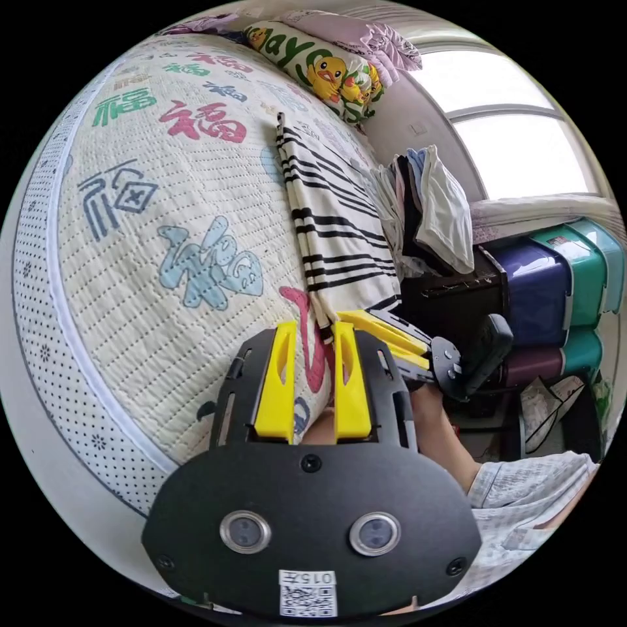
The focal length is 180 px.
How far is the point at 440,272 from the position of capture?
0.375 meters

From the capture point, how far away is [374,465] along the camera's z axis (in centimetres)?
4.4

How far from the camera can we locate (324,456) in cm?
4.7

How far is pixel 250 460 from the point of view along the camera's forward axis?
0.045 metres

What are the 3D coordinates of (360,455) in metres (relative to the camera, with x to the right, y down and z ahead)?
(0.014, 0.042, 0.047)

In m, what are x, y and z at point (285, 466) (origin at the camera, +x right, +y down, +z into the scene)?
(-0.009, 0.044, 0.044)

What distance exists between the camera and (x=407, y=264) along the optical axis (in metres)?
0.365

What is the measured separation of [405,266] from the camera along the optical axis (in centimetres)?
37.5

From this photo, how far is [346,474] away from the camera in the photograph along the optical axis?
4.2 cm

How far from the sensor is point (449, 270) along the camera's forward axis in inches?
14.17

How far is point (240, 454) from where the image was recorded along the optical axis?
0.153 ft
